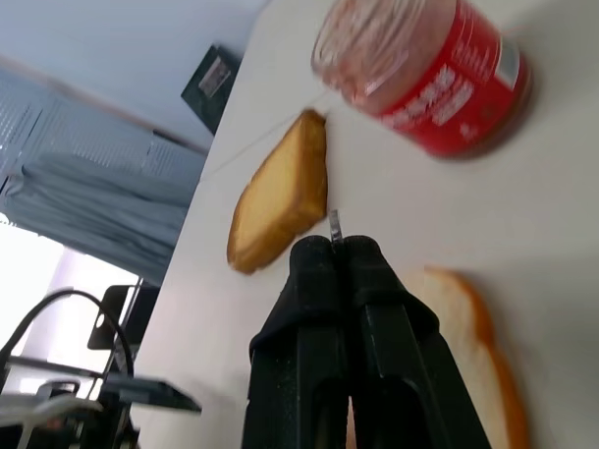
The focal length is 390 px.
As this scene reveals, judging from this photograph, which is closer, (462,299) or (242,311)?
(462,299)

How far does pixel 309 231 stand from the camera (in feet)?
0.922

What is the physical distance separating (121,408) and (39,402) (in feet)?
0.169

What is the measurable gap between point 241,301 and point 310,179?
0.132 metres

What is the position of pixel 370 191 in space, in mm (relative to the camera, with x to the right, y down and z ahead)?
(43, -20, 238)

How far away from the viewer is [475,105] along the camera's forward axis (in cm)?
15.1

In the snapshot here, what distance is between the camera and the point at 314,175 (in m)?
0.285

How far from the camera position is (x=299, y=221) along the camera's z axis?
0.906ft

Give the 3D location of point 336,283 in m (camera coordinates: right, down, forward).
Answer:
(0.007, 0.011, 0.073)

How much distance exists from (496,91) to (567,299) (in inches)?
3.15

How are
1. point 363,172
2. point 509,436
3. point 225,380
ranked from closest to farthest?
point 509,436, point 363,172, point 225,380

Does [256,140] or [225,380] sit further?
[256,140]

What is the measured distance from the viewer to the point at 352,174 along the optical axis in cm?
26.4

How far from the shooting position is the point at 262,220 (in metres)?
0.313

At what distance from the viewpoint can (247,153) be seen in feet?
1.645

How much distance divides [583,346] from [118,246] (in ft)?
4.690

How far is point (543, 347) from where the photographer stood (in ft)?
0.408

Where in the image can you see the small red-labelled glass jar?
[426,62]
